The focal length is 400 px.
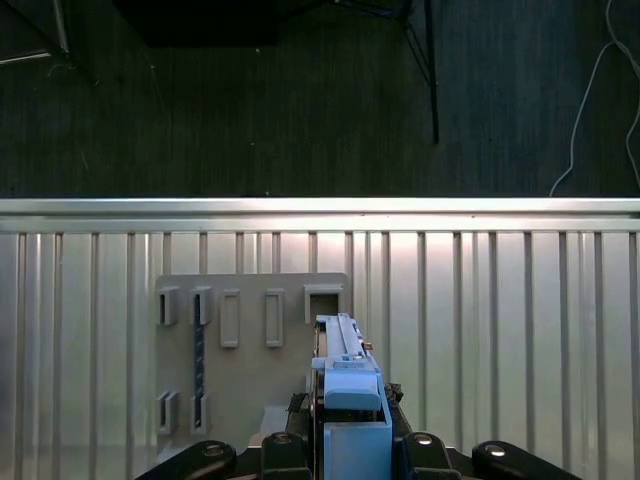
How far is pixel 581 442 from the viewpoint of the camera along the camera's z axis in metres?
0.43

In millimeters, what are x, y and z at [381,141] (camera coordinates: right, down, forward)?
(196, -331, 1265)

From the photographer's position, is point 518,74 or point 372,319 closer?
point 372,319

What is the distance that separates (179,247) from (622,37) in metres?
1.63

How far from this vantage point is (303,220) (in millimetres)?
434

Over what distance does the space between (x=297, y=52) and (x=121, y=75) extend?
1.860 ft

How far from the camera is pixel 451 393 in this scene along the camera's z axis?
430 millimetres

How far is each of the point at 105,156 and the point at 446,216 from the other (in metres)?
1.18

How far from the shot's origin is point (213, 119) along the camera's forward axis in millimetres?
1252

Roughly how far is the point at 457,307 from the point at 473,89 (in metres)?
1.09

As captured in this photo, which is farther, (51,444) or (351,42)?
(351,42)

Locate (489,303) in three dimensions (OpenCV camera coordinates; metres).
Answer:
(0.186, 0.065, 0.434)

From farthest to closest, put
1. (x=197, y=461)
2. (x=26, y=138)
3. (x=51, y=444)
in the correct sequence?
(x=26, y=138) → (x=51, y=444) → (x=197, y=461)

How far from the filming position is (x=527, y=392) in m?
0.43

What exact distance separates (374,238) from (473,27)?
120.6 cm

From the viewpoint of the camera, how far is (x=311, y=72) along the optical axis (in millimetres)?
1265

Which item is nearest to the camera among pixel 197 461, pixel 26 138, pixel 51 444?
pixel 197 461

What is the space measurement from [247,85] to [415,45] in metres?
0.54

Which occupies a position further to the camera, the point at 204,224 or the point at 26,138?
the point at 26,138

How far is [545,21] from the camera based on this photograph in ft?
4.29

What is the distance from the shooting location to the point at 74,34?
124.9 centimetres

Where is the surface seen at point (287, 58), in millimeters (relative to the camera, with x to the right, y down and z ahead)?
(-105, -598, 1264)

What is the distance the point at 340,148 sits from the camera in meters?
1.26
